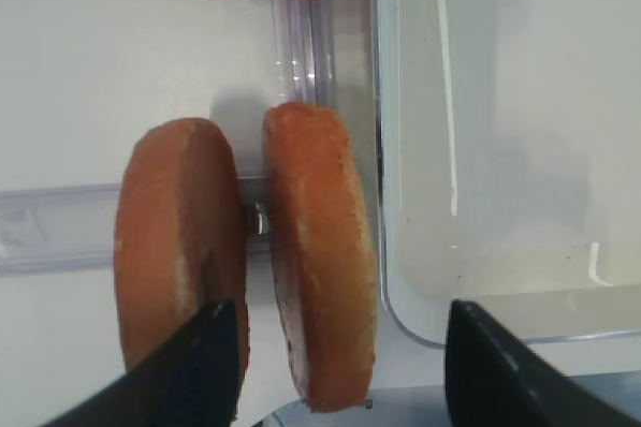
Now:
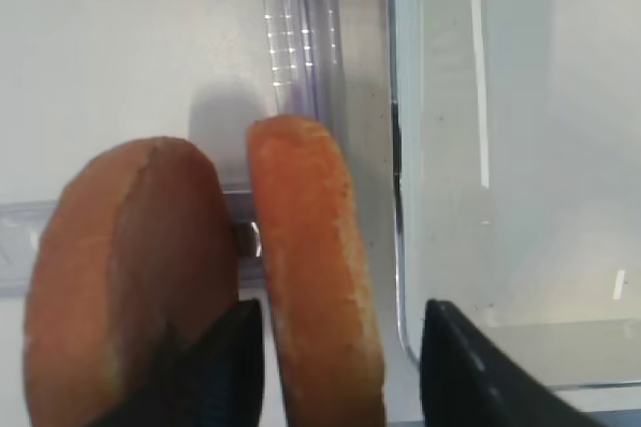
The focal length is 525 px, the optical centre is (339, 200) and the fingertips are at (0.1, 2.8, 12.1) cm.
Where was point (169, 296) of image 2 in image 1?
[209, 231]
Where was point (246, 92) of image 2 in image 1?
[257, 96]
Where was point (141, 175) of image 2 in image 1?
[192, 138]
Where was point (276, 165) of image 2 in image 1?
[295, 126]
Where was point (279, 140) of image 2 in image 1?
[296, 111]
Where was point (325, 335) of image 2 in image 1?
[333, 237]
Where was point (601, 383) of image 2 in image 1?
[550, 338]
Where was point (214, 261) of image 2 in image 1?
[232, 224]
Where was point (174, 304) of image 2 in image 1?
[211, 240]
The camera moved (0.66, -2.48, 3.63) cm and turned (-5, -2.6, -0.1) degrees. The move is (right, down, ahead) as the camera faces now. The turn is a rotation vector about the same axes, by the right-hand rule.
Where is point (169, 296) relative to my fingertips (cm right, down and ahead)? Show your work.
In image 1: (209, 231)
Lens distortion: small
Without the rotation = (209, 231) rotated by (5, 2.6, 0.1) degrees = (234, 185)
Parallax in y = 185 - 296 = -111 px
Pixels from centre = 185 - 200 = -15 px
Depth = (focal length · move down - pixels from centre · move ahead) / parallax = (525 · (-2.48) - (-15) · 3.63) / (-111) = (-1302 - (-54.45)) / (-111) = -1247.55 / (-111) = 11.2 cm
Right of the camera = (x - centre x) · depth / focal length = (169 - 339) · 11.2 / 525 = -3.6 cm
Down from the camera = (y - centre y) · depth / focal length = (296 - 200) · 11.2 / 525 = 2.0 cm
Offset = (right, down, depth) - fingertips = (-3.6, 2.0, 11.2) - (0.1, 2.8, 12.1) = (-3.7, -0.8, -0.9) cm
Would the fingertips close on that exact spot? maybe
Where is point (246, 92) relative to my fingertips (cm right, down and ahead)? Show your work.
In image 1: (257, 96)
Lens distortion: small
Without the rotation = (257, 96) rotated by (5, 2.6, 0.1) degrees = (280, 48)
Parallax in y = 48 - 92 = -44 px
Pixels from centre = 48 - 200 = -152 px
Depth = (focal length · move down - pixels from centre · move ahead) / parallax = (525 · (-2.48) - (-152) · 3.63) / (-44) = (-1302 - (-551.76)) / (-44) = -750.24 / (-44) = 17.1 cm
Right of the camera = (x - centre x) · depth / focal length = (246 - 339) · 17.1 / 525 = -3.0 cm
Down from the camera = (y - centre y) · depth / focal length = (92 - 200) · 17.1 / 525 = -3.5 cm
Offset = (right, down, depth) - fingertips = (-3.0, -3.5, 17.1) - (0.1, 2.8, 12.1) = (-3.1, -6.3, 5.0) cm
Would the fingertips close on that exact spot? no
